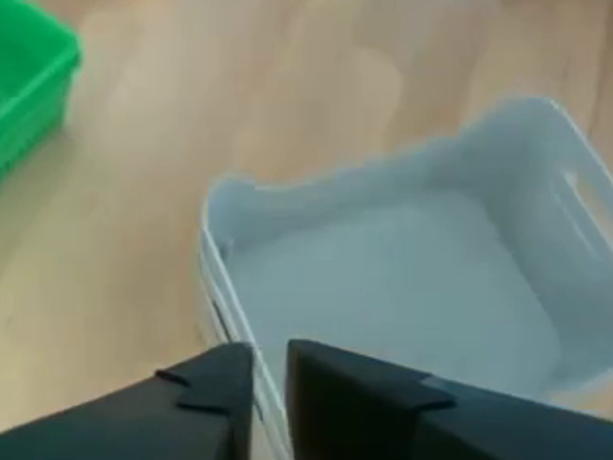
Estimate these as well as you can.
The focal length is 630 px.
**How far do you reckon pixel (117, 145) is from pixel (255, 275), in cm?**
12.8cm

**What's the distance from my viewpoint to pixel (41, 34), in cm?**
35.8cm

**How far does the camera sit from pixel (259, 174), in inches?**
16.7in

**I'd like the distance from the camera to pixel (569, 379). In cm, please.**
39.0cm

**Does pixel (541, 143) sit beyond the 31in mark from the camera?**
No

